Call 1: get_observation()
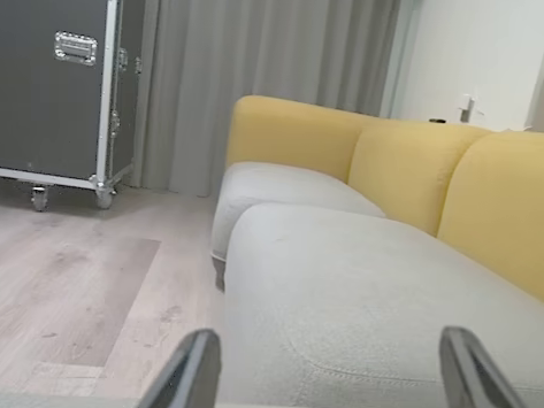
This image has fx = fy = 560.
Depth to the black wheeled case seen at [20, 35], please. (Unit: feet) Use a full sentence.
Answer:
The distance from the camera to the black wheeled case seen at [20, 35] is 8.0 feet.
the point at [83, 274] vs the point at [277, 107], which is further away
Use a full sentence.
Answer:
Of the point at [83, 274] and the point at [277, 107], the one sitting further away is the point at [277, 107].
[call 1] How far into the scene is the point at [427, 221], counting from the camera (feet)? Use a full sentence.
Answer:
Judging by eye, the point at [427, 221] is 5.8 feet from the camera.
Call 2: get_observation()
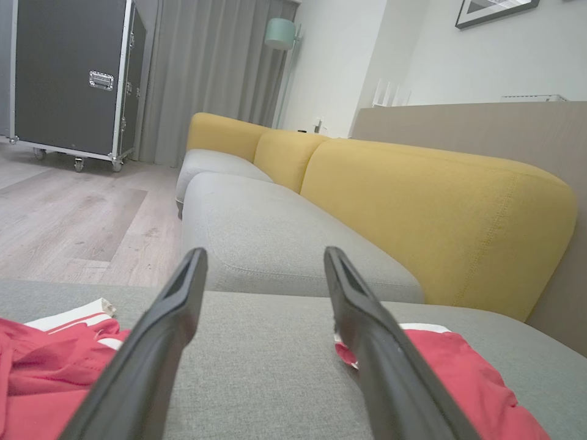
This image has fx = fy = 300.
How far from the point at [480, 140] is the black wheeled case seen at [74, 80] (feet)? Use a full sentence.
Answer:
In the real scene, the black wheeled case seen at [74, 80] and the point at [480, 140] are separated by 8.0 feet, point to point.
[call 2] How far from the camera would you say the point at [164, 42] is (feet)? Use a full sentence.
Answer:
The distance between the lens and the point at [164, 42] is 9.8 feet.
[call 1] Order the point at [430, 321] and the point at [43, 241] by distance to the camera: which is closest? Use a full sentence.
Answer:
Weighing the point at [430, 321] against the point at [43, 241] for camera distance, the nearer is the point at [430, 321].
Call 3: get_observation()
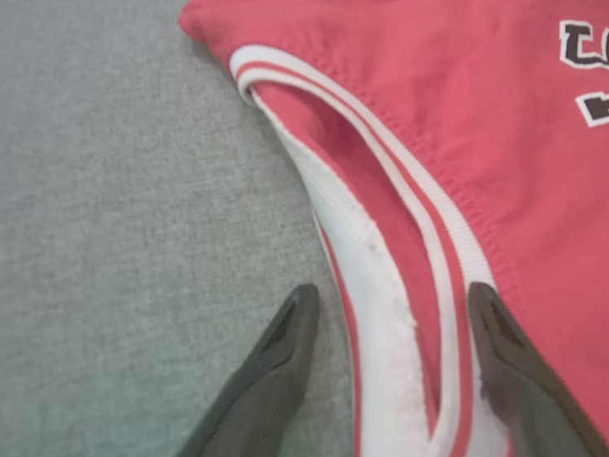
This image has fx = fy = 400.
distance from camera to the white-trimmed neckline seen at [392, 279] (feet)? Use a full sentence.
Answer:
From the lens, the white-trimmed neckline seen at [392, 279] is about 0.3 feet away.
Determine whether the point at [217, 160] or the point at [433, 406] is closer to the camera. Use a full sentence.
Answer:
Of the point at [217, 160] and the point at [433, 406], the camera is closer to the point at [433, 406].
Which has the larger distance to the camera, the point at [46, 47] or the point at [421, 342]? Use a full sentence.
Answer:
Of the two, the point at [46, 47] and the point at [421, 342], the farther is the point at [46, 47].
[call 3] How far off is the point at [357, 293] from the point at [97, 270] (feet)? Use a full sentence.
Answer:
The direct distance between the point at [97, 270] and the point at [357, 293] works out to 0.2 feet.
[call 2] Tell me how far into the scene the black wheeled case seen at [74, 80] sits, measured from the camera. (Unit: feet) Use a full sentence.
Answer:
The z-distance from the camera to the black wheeled case seen at [74, 80] is 6.4 feet.
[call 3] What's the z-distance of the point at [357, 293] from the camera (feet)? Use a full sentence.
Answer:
The point at [357, 293] appears at a camera distance of 0.3 feet.
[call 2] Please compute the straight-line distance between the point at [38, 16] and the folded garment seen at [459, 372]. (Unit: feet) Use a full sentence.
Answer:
The point at [38, 16] and the folded garment seen at [459, 372] sit about 9.1 feet from each other.
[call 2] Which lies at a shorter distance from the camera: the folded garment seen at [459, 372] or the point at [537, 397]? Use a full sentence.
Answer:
In the depth comparison of the folded garment seen at [459, 372] and the point at [537, 397], the closer one is the folded garment seen at [459, 372].
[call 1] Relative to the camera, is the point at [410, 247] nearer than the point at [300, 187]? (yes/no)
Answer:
Yes
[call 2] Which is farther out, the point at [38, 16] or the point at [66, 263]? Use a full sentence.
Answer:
In terms of distance to the camera, between the point at [38, 16] and the point at [66, 263] the larger belongs to the point at [38, 16].
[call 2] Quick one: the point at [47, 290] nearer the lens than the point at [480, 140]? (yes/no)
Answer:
Yes
